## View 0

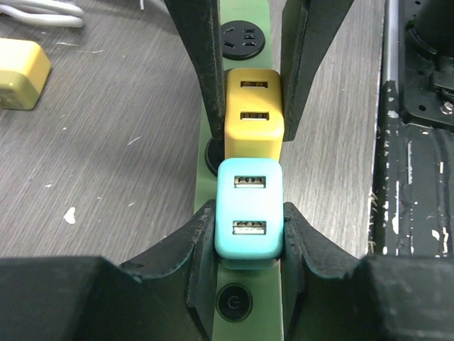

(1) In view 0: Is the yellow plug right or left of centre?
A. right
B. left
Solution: B
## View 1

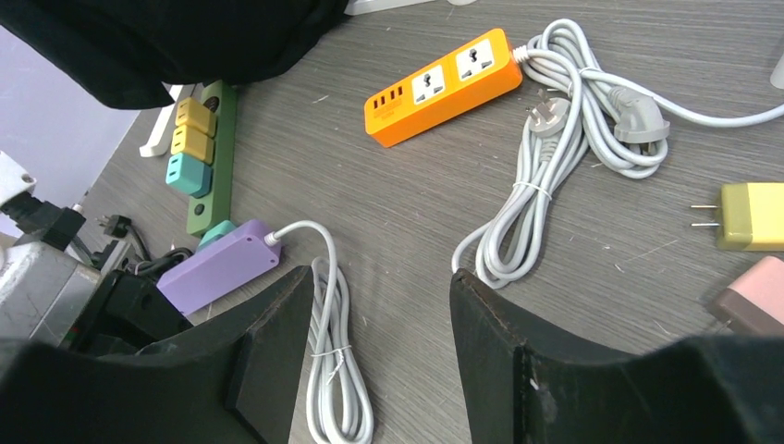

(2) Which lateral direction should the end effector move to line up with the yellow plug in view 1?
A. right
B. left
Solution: A
